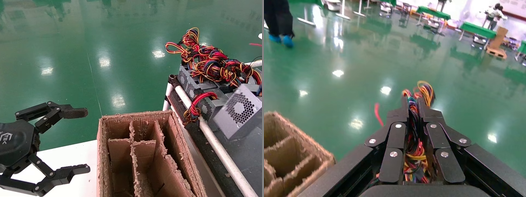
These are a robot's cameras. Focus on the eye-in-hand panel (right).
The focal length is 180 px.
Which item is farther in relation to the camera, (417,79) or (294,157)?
(417,79)

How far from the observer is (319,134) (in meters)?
1.693

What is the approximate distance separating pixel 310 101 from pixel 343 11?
4284 millimetres

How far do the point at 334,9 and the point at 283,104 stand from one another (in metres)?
4.699

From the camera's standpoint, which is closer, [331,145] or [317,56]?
[331,145]

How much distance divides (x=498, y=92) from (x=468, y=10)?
4.577m

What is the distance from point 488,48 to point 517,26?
1.949 m

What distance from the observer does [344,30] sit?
4.219m

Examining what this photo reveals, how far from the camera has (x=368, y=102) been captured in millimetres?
2229

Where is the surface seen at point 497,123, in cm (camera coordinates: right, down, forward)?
(149.4, 35.5, 253.4)

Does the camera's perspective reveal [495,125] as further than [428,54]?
No

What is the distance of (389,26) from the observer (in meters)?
5.290

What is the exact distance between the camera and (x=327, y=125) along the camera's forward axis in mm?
1792

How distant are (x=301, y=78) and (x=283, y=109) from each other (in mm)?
617

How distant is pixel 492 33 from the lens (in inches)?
232.52

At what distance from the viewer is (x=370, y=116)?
2029 millimetres

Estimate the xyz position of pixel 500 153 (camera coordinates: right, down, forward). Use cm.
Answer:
(125.7, 65.2, 206.5)

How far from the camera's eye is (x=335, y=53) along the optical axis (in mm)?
3112

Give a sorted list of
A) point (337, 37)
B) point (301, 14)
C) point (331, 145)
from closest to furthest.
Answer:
1. point (331, 145)
2. point (337, 37)
3. point (301, 14)

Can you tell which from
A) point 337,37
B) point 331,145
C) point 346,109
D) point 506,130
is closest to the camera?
point 331,145

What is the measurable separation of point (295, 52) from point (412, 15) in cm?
555.3

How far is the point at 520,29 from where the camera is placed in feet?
21.254

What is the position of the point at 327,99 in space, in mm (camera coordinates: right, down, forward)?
(-794, 8, 2122)
